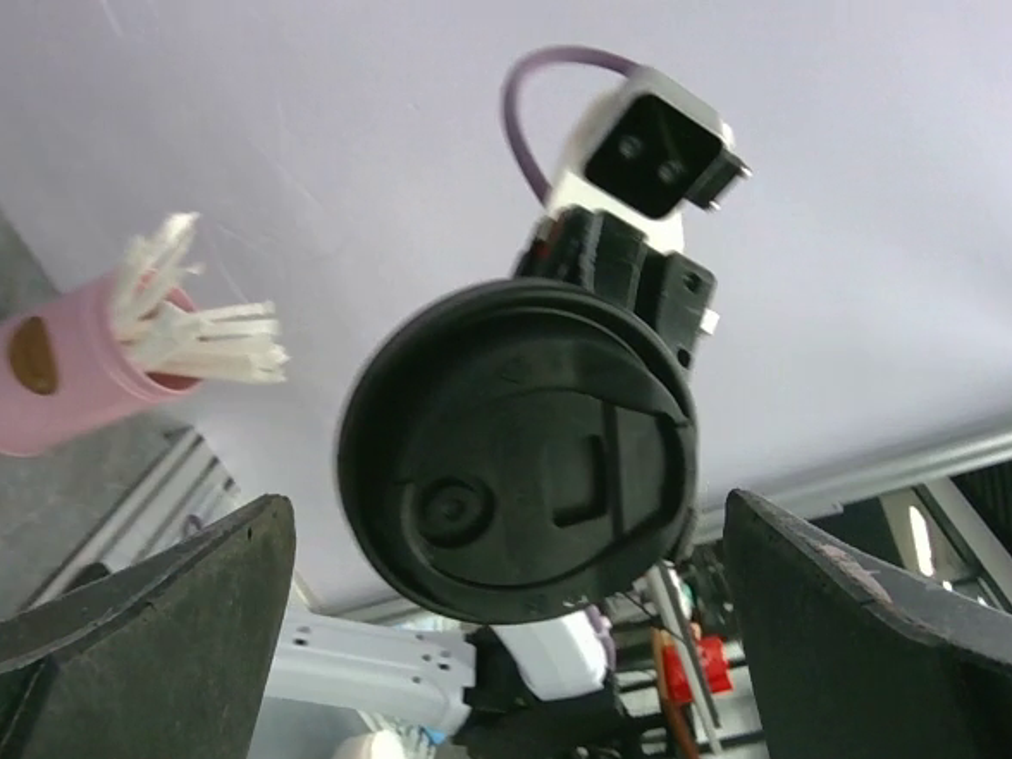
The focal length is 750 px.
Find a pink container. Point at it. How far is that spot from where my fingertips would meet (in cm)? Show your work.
Where the fingertips would meet: pixel (504, 508), depth ≈ 14.9 cm
Pink container: pixel (43, 382), depth ≈ 53.0 cm
Forward = object depth - fingertip depth = 53.0 - 14.9 = 38.1 cm
Right of the fingertips ≈ -33.6 cm
Down from the fingertips ≈ -4.2 cm
Total distance = sqrt(forward^2 + right^2 + down^2) = sqrt(38.1^2 + (-33.6)^2 + (-4.2)^2) = 51.0 cm
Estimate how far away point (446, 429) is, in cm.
16.0
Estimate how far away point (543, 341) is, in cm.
15.9
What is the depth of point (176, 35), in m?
0.62
